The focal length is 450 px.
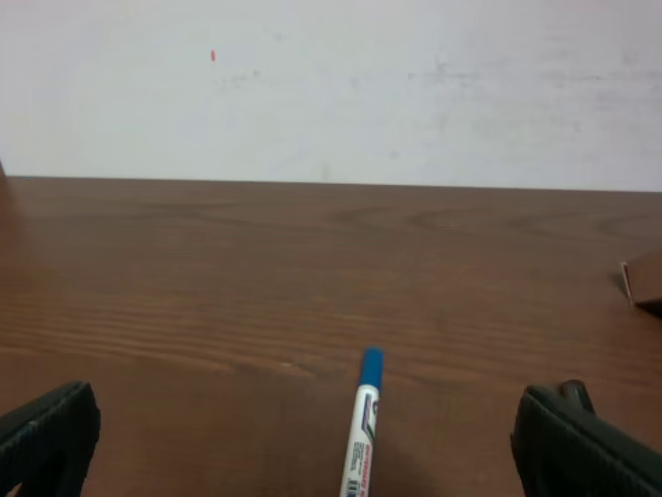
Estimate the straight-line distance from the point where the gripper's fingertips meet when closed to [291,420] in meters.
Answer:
0.216

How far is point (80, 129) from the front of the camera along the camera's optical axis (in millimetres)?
638

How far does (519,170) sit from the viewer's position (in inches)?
24.01

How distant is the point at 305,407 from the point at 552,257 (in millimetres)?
311

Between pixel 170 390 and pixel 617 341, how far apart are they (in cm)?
34.3

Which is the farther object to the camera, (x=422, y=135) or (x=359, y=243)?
(x=422, y=135)

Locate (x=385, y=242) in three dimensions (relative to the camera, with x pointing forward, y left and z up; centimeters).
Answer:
(49.8, -5.9, 0.7)

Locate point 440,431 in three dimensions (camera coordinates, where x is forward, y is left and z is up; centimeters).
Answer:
(28.9, -6.9, -11.6)

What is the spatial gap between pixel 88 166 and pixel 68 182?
40 millimetres

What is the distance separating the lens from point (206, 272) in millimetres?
449

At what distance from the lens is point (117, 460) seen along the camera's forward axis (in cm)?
26.6

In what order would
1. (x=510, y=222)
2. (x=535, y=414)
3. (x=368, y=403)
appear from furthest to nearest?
(x=510, y=222), (x=368, y=403), (x=535, y=414)

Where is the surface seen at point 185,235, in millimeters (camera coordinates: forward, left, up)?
(517, 171, 15)

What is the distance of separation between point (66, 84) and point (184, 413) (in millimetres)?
535

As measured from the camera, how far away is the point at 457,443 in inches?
11.05

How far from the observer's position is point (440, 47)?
1.772ft

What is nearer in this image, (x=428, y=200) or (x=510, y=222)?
(x=510, y=222)

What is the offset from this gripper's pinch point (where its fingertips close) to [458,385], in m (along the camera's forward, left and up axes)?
(0.227, -0.097, -0.063)

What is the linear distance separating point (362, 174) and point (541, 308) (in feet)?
1.033

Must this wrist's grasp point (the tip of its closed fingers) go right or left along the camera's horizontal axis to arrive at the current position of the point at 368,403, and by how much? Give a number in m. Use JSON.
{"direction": "right", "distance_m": 0.031}

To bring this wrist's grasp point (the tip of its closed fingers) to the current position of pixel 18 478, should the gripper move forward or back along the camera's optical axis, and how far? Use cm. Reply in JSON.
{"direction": "back", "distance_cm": 2.7}

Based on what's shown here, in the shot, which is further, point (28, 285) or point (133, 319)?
point (28, 285)

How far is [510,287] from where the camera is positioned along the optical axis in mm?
426

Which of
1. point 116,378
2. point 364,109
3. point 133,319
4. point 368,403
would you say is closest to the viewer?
point 368,403

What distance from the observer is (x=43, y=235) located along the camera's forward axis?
51.7 cm

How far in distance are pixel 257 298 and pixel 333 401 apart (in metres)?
0.137

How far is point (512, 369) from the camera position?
1.102ft
